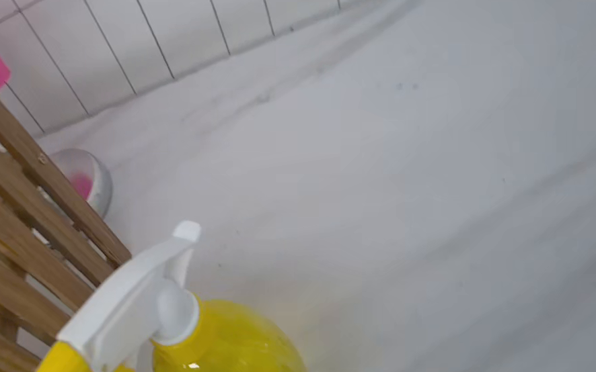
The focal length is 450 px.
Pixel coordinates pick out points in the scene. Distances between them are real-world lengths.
As the crow flies, point (483, 168) to point (504, 211) is 38 mm.
The depth of point (491, 31) is 480 mm.
Of point (483, 168) and point (232, 21), the one sitting further away is point (232, 21).
The distance from point (417, 176) to point (232, 21) is 310 mm.
Measured from the camera, point (504, 211) is 363 mm away.
